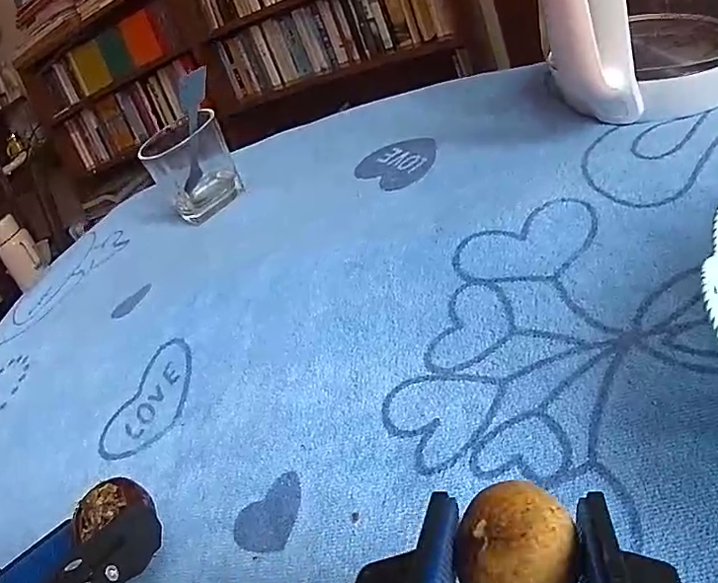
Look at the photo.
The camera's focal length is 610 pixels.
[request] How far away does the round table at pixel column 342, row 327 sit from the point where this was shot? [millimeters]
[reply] 305 mm.
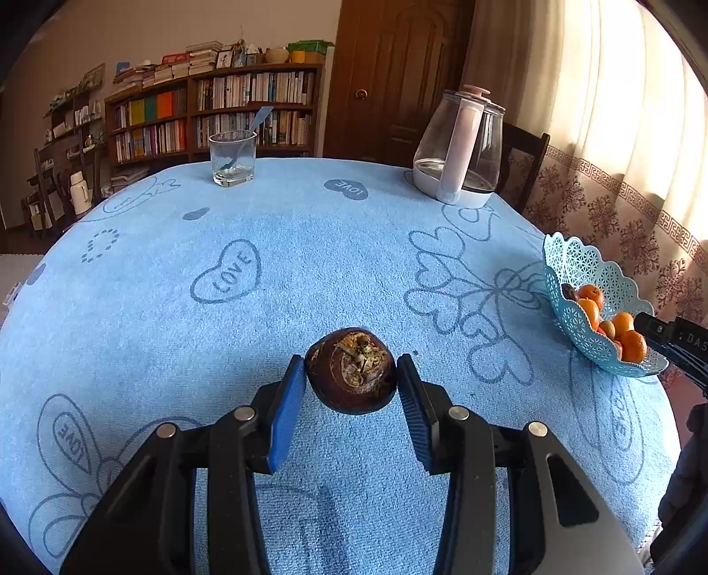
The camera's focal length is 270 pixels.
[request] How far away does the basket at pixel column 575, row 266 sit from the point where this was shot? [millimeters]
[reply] 273 mm.
